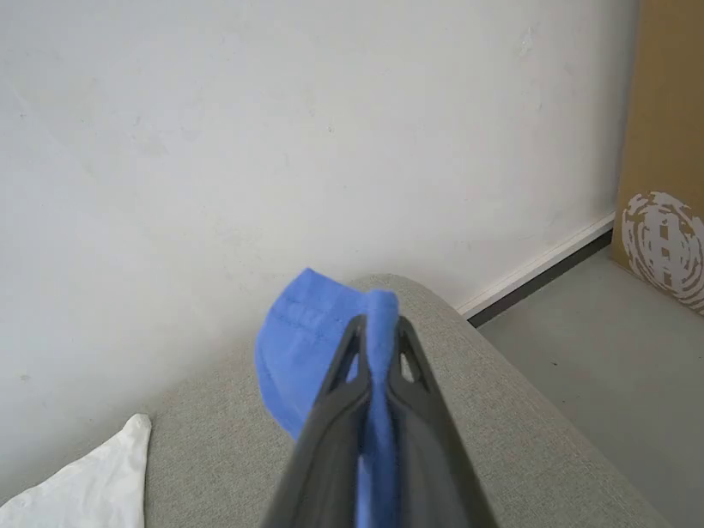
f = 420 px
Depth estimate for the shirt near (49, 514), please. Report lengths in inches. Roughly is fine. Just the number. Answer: 15
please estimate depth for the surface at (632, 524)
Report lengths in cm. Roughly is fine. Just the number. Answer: 25
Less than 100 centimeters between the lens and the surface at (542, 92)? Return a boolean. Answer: True
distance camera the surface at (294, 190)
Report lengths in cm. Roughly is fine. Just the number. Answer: 52
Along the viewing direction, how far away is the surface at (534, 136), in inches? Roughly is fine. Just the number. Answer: 24
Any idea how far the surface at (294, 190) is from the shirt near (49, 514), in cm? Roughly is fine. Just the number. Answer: 40
